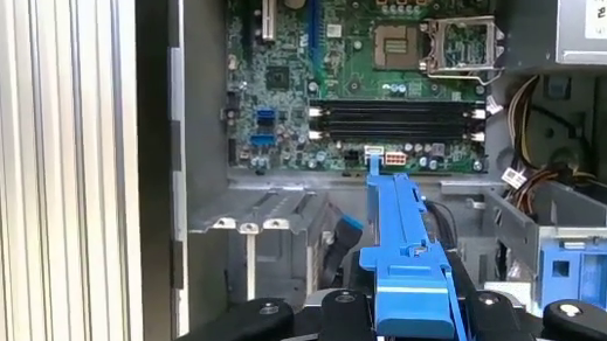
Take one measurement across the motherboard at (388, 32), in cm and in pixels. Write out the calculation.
Actual span ≈ 24.7 cm
Edges: (228, 32), (498, 32)
Span in the image = 498 − 228 = 270 px
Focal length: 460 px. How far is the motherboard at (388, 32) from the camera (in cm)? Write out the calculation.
Distance = focal length × actual span / span in the image = 460 × 24.7 / 270 = 42.1 cm
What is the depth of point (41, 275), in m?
0.469
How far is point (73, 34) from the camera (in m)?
0.450
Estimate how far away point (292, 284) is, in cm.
46.2
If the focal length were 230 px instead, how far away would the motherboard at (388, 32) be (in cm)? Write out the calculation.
Distance = focal length × actual span / span in the image = 230 × 24.7 / 270 = 21.0 cm
